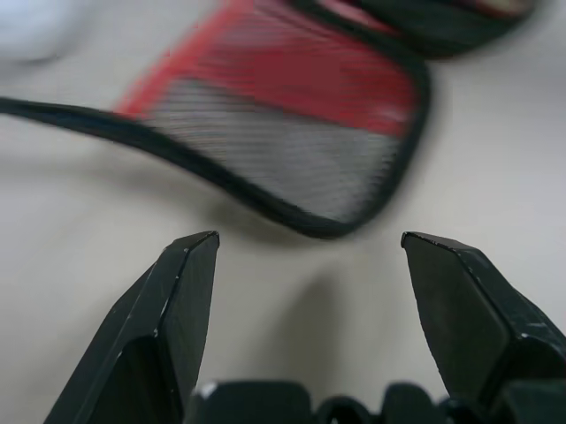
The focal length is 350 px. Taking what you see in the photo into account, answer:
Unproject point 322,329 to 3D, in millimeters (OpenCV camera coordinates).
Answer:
(13, 39, 118)

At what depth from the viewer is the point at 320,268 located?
128 millimetres

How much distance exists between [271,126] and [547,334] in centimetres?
12.0

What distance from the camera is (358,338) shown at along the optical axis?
0.377ft

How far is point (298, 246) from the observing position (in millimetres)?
133

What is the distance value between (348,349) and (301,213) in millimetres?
51

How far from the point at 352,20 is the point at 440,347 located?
0.170 m

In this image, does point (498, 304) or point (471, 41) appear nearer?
point (498, 304)

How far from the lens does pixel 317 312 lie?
121 millimetres

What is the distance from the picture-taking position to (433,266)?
0.279 feet

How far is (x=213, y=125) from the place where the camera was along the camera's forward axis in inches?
5.81

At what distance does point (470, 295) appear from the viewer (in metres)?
0.069

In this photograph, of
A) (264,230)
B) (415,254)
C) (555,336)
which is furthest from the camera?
(264,230)

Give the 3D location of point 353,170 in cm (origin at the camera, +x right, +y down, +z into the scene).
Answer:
(2.9, -1.8, 14.5)

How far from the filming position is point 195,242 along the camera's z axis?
83mm

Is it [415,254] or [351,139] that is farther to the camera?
[351,139]

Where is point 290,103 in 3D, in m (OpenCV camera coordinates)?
(0.003, -0.050, 0.158)

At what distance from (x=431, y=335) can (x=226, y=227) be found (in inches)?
3.13

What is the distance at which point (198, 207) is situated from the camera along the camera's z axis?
0.135m

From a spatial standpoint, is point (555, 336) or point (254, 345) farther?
point (254, 345)

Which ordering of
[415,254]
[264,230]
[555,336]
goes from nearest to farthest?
[555,336], [415,254], [264,230]

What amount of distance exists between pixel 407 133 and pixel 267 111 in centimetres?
6.3

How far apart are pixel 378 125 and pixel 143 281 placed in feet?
0.408
